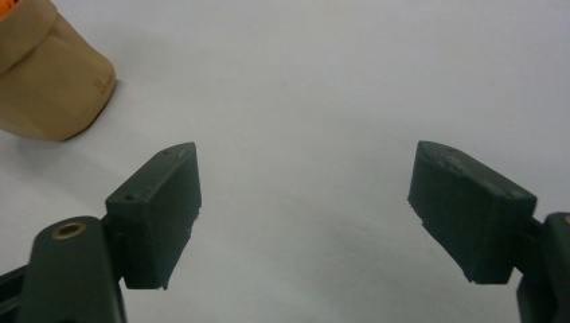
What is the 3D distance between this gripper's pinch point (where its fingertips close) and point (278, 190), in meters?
0.051

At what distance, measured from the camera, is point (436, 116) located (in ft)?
0.571

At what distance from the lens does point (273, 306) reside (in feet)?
0.424

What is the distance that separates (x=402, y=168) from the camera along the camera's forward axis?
158 millimetres

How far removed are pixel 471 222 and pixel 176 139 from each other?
170 millimetres

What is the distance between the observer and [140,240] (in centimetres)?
6.7

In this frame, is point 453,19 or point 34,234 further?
point 453,19

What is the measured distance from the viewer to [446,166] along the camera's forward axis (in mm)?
82

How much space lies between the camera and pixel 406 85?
0.626 feet

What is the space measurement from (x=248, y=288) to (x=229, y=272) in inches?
0.49

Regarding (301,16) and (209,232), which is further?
(301,16)

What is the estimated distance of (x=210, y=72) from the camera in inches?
8.90

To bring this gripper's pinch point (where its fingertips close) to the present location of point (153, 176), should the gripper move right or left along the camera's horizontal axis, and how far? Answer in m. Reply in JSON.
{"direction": "left", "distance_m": 0.043}

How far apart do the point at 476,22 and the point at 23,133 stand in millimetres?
328

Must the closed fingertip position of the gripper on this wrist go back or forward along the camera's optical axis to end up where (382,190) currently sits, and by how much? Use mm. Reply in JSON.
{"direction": "forward", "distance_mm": 40}

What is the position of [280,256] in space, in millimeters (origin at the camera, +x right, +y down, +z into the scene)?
(-2, 46, 141)

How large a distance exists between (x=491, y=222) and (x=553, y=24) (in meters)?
0.219

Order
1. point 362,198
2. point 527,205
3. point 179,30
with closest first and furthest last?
point 527,205 → point 362,198 → point 179,30

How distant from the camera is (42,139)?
19.9 centimetres

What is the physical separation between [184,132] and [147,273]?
0.452 feet

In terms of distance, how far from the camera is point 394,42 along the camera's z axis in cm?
21.5

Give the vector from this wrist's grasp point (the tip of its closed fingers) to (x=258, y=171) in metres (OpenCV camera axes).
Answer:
(-0.024, -0.001, 0.057)

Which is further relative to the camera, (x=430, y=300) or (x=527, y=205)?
(x=430, y=300)

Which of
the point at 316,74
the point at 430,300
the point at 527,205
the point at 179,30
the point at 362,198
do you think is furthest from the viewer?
the point at 179,30

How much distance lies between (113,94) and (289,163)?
157 mm

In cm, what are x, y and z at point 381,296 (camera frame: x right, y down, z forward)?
(4.2, 5.8, 12.6)

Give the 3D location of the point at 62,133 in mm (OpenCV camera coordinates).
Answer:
(-151, -19, 198)
